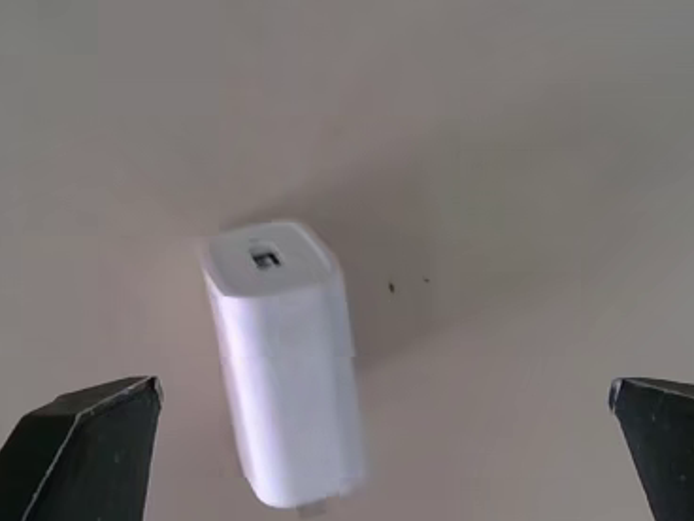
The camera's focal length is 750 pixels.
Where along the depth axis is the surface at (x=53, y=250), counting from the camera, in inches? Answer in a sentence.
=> The surface at (x=53, y=250) is at a depth of 5.8 in.
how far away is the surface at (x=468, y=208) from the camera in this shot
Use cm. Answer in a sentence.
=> From the lens, the surface at (x=468, y=208) is about 18.3 cm away.
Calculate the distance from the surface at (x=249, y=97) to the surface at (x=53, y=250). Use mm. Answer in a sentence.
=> Taking depth into account, the surface at (x=249, y=97) and the surface at (x=53, y=250) are 50 mm apart.
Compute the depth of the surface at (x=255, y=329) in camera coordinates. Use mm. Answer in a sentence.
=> The surface at (x=255, y=329) appears at a camera distance of 134 mm.
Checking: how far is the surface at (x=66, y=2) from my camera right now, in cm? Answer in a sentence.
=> The camera sees the surface at (x=66, y=2) at a depth of 13.5 cm.
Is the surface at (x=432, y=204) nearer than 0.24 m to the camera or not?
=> Yep.
